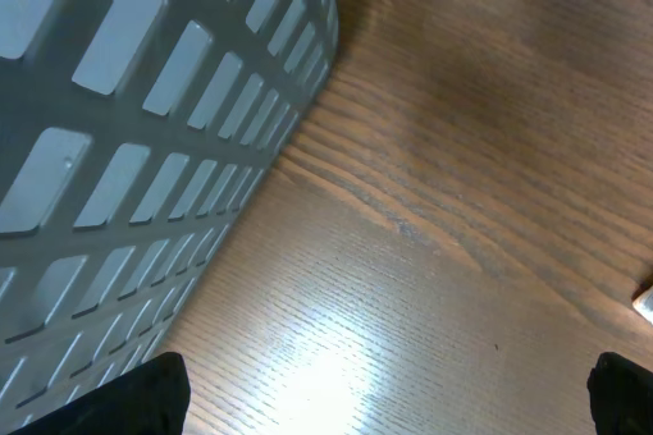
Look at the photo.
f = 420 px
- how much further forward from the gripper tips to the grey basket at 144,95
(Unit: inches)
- 1.5in
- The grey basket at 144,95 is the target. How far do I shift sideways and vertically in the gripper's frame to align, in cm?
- left 6.0cm, up 5.7cm
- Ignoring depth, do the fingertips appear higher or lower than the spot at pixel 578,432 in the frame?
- higher
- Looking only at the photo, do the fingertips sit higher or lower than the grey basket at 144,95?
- lower
